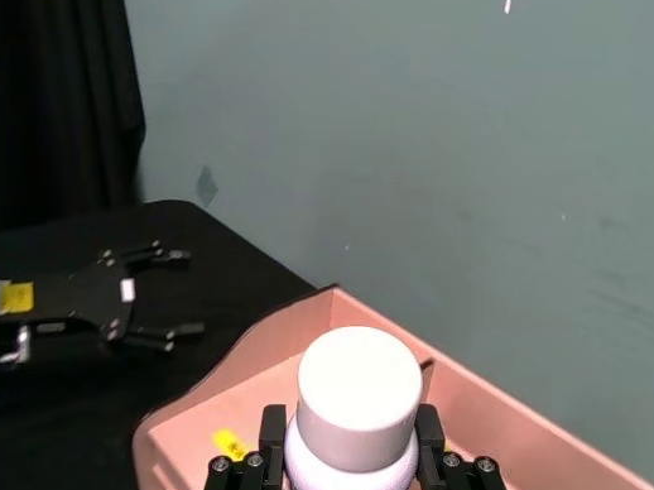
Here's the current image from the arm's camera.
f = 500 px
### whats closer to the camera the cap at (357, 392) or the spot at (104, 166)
The cap at (357, 392) is the nearer one.

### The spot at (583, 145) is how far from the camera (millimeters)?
Its depth is about 387 mm.

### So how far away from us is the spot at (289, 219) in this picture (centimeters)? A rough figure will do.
The depth is 70 cm.

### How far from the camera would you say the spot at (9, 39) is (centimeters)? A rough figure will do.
88 cm or so.

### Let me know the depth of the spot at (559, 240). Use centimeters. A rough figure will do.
I'd estimate 42 cm.

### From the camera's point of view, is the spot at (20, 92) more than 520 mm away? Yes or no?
yes

